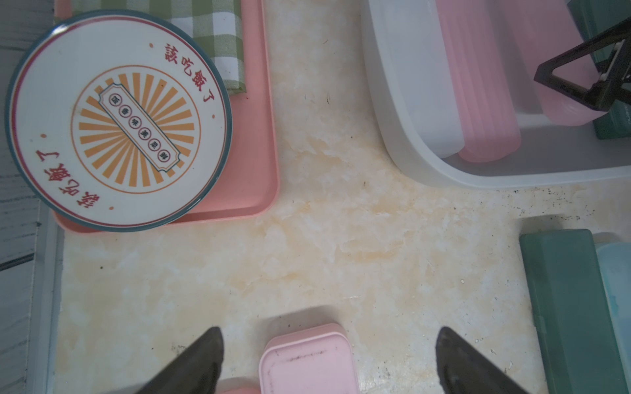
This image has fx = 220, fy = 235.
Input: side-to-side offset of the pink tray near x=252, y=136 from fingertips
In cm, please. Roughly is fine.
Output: left 8
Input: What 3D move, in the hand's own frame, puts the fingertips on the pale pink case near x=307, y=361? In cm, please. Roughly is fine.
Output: left 1, down 13, forward 6
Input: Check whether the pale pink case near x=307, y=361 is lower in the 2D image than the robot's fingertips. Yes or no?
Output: Yes.
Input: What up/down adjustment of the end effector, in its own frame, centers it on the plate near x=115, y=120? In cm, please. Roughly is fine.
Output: up 6
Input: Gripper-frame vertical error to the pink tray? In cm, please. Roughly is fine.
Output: up 4
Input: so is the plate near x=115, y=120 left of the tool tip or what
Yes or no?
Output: Yes.
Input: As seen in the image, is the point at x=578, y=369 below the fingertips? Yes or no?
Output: Yes.
